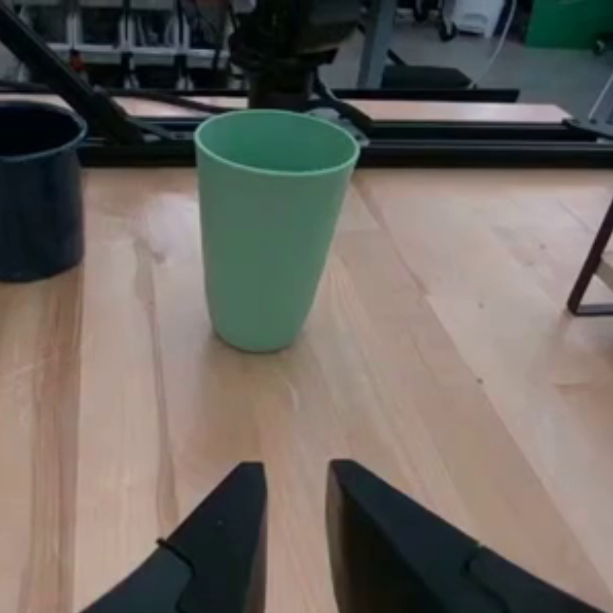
### To slide the black mug toward the green cup, which way should I push it, left or right, from the camera's view?
right

### Which half of the photo, left or right, would you crop off to get rid of the black mug?
left

